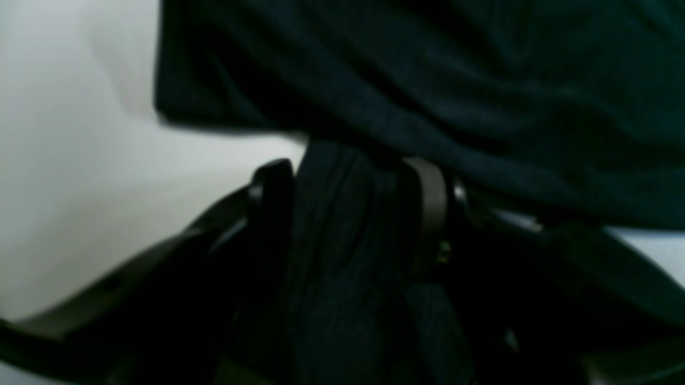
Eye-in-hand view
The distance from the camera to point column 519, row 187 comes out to 12.0 cm.
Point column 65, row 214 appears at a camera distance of 10.7 cm.
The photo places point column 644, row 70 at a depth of 14.3 cm.
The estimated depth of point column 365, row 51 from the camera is 11.2 cm.
